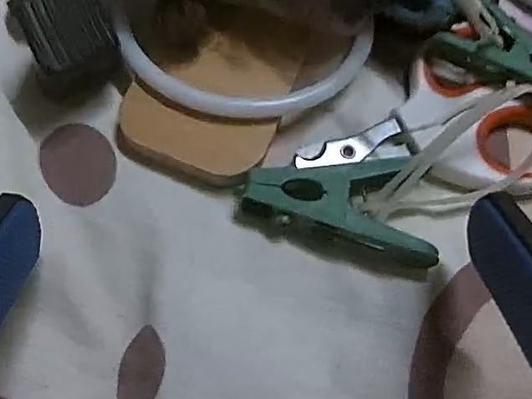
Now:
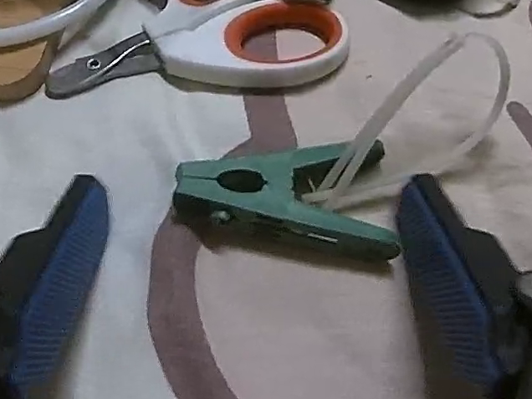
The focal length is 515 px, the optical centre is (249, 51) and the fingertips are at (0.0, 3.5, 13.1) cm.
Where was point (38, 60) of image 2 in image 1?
[273, 134]
